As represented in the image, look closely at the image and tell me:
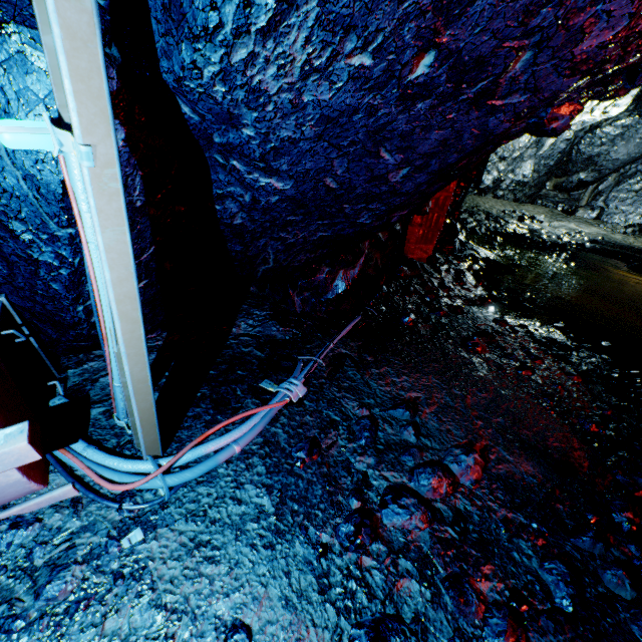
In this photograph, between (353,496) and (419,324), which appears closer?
(353,496)

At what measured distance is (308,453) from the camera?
2.37m

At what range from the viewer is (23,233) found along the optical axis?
171cm

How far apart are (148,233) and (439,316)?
149 inches

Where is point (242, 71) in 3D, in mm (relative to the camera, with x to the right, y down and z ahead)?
(-281, -890, 1146)

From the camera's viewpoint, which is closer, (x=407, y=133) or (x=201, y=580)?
(x=407, y=133)

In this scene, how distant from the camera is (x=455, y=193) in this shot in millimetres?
5785

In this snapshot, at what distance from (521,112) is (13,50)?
6.89ft

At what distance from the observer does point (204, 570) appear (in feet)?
5.70

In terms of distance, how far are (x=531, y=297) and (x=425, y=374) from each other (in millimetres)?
3819

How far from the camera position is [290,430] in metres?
2.56

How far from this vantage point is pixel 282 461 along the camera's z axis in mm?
2320

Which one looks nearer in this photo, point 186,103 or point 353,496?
point 186,103

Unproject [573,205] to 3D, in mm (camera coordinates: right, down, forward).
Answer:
(9714, -4461, 12359)

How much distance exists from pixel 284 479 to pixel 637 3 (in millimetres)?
2734

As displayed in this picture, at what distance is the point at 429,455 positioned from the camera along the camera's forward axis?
8.38 feet

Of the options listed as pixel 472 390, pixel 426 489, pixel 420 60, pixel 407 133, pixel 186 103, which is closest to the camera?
pixel 420 60

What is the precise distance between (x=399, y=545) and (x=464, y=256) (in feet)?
19.3

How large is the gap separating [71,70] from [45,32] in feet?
0.59

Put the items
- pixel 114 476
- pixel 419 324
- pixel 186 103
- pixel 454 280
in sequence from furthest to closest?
1. pixel 454 280
2. pixel 419 324
3. pixel 114 476
4. pixel 186 103

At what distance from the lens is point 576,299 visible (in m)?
6.19

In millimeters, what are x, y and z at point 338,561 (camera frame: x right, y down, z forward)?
(102, 1397, 1867)

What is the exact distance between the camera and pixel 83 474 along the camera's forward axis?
6.79 feet
